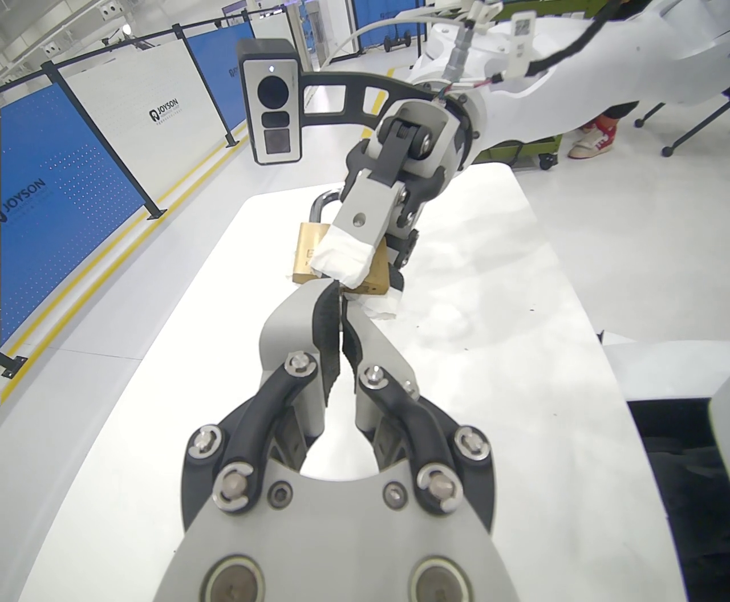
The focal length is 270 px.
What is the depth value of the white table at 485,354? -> 298 mm
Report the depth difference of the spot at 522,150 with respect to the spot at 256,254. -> 934 mm
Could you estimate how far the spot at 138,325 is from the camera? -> 1435 mm
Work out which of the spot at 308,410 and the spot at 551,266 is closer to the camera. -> the spot at 308,410
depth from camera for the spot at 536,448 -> 230 mm
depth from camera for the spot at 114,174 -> 1907 mm
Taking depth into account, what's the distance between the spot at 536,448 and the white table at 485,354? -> 99 mm
